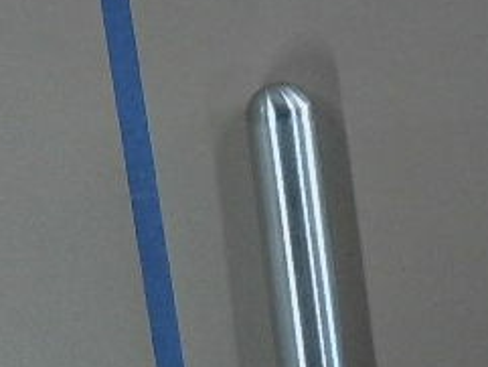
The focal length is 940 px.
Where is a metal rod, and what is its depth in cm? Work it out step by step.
Pixel: (284, 144)
Endpoints: (276, 333), (338, 325)
Size in the image = √((338 − 276)² + (333 − 325)²) = 63 px
Physical size ≈ 2.2 cm
Distance = focal length × physical size ÷ size in the image = 940 × 2.2 ÷ 63 = 32.8 cm
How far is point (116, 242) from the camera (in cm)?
33.2
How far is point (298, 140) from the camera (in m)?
0.326
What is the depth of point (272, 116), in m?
0.326
